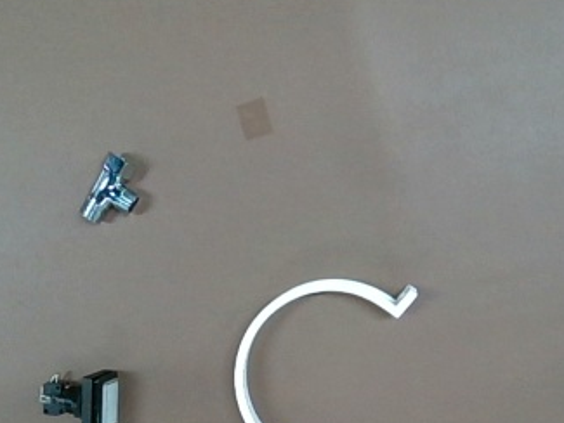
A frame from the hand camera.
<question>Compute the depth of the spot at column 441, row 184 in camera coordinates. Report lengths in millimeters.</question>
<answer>553mm</answer>
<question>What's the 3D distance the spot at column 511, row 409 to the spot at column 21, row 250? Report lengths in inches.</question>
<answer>17.1in</answer>
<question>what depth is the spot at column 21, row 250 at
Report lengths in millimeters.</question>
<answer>573mm</answer>
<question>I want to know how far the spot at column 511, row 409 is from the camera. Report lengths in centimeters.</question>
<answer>54.4cm</answer>
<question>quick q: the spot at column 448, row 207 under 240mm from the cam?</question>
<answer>no</answer>
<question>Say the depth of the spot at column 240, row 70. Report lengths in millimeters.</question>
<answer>565mm</answer>
